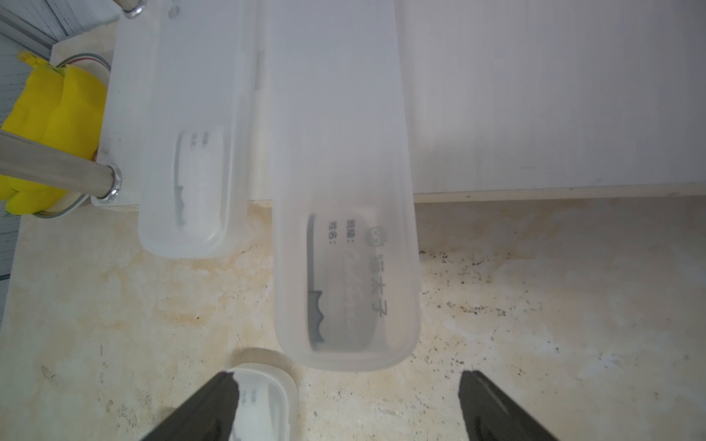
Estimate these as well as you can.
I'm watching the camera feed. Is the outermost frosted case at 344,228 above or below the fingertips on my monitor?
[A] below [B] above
[B] above
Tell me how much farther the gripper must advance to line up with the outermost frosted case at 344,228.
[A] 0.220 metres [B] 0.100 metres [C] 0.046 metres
[C] 0.046 metres
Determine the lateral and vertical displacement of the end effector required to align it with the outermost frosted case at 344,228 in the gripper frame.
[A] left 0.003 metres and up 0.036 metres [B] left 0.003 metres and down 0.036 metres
[A] left 0.003 metres and up 0.036 metres
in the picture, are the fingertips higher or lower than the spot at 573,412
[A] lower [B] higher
[B] higher
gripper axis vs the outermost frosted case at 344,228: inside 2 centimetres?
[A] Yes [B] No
[B] No
